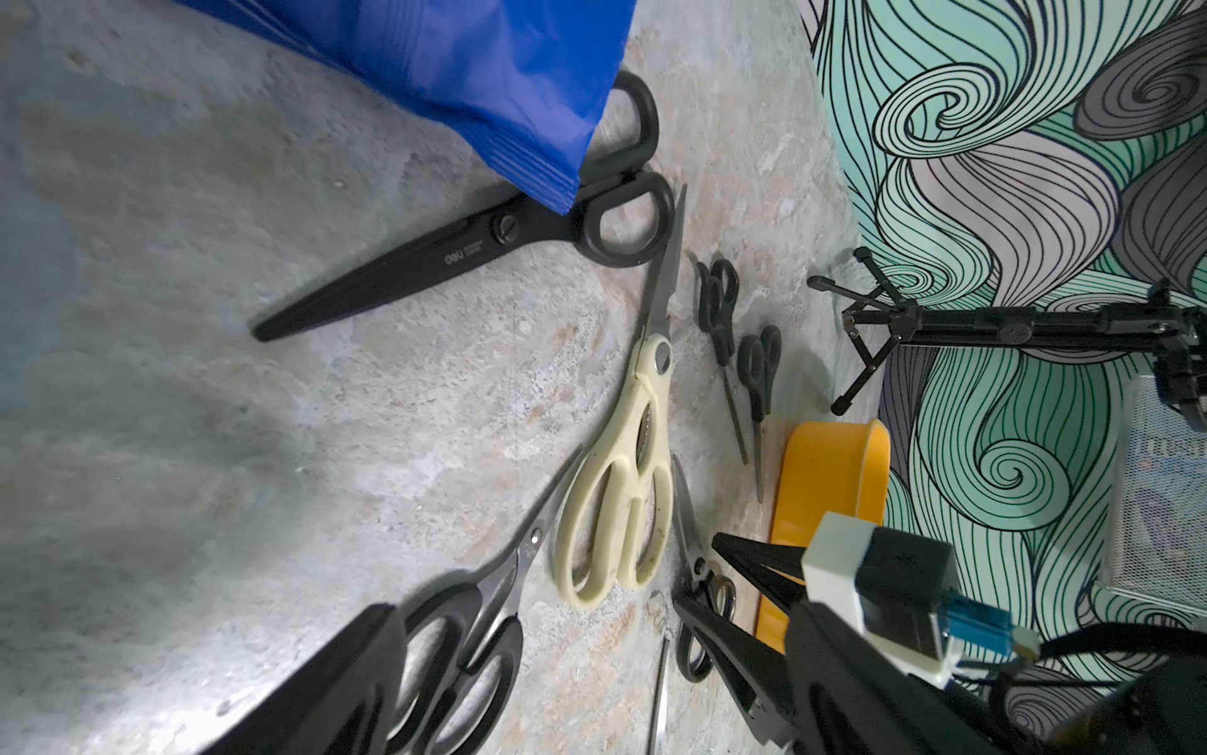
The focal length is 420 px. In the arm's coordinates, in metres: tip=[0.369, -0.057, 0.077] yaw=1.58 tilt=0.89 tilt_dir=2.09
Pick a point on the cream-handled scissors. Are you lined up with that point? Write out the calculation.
Cream-handled scissors: at (630, 449)
Where the gripper would land if lowered straight down: (443, 534)
Error right in the image ≈ 0.087 m
Error up in the image ≈ 0.013 m
Image right, in the arm's axes = (cos(yaw), sin(yaw)) = (cos(1.58), sin(1.58)) = (-0.009, 1.000)
Image up, in the arm's axes = (-sin(yaw), cos(yaw)) = (-1.000, -0.009)
Move = error right * image right + error up * image up = 0.087 * (-0.009, 1.000) + 0.013 * (-1.000, -0.009) = (-0.014, 0.087) m
New position = tip + move = (0.369, -0.057) + (-0.014, 0.087) = (0.355, 0.030) m
Distance to move = sqrt((-0.014)^2 + 0.087^2) = 0.088 m
Lined up (within 0.02 m)? 0.088 >= 0.02, so no
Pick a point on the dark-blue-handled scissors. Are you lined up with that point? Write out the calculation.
Dark-blue-handled scissors: at (475, 609)
Where the gripper would land if lowered straight down: (443, 534)
Error right in the image ≈ 0.009 m
Error up in the image ≈ -0.027 m
Image right, in the arm's axes = (cos(yaw), sin(yaw)) = (cos(1.58), sin(1.58)) = (-0.009, 1.000)
Image up, in the arm's axes = (-sin(yaw), cos(yaw)) = (-1.000, -0.009)
Move = error right * image right + error up * image up = 0.009 * (-0.009, 1.000) + (-0.027) * (-1.000, -0.009) = (0.027, 0.009) m
New position = tip + move = (0.369, -0.057) + (0.027, 0.009) = (0.396, -0.048) m
Distance to move = sqrt(0.027^2 + 0.009^2) = 0.028 m
Lined up (within 0.02 m)? 0.028 >= 0.02, so no
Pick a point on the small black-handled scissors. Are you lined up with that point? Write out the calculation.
Small black-handled scissors: at (475, 240)
Where the gripper would land if lowered straight down: (443, 534)
Error right in the image ≈ 0.009 m
Error up in the image ≈ 0.090 m
Image right, in the arm's axes = (cos(yaw), sin(yaw)) = (cos(1.58), sin(1.58)) = (-0.009, 1.000)
Image up, in the arm's axes = (-sin(yaw), cos(yaw)) = (-1.000, -0.009)
Move = error right * image right + error up * image up = 0.009 * (-0.009, 1.000) + 0.090 * (-1.000, -0.009) = (-0.090, 0.008) m
New position = tip + move = (0.369, -0.057) + (-0.090, 0.008) = (0.279, -0.049) m
Distance to move = sqrt((-0.090)^2 + 0.008^2) = 0.090 m
Lined up (within 0.02 m)? 0.090 >= 0.02, so no
